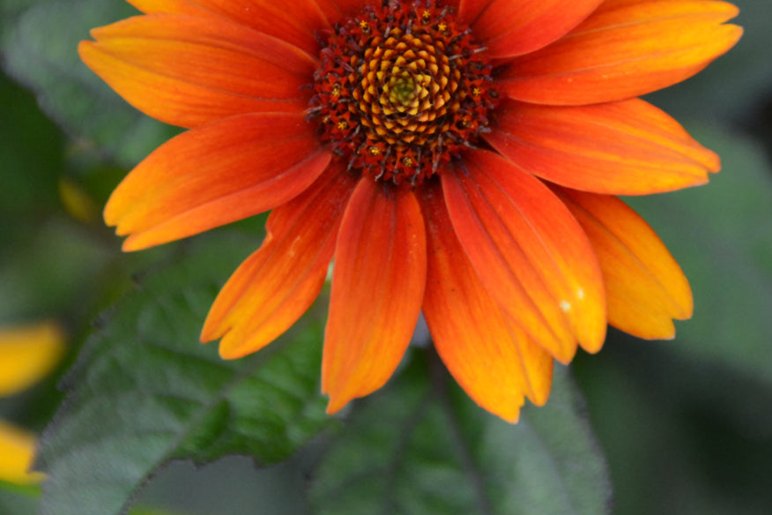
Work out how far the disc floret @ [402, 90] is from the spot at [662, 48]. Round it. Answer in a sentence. The Euclidean distance from the disc floret @ [402, 90] to the spot at [662, 48] measures 1 in.
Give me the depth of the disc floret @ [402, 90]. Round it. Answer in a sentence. From the lens, the disc floret @ [402, 90] is about 5 in away.
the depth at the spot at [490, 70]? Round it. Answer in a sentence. The spot at [490, 70] is at a depth of 5 in.
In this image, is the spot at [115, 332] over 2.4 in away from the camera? yep
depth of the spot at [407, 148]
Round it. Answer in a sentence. Looking through the camera, the spot at [407, 148] is about 5 in away.
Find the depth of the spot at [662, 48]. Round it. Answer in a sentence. The spot at [662, 48] lies at roughly 4 in from the camera.
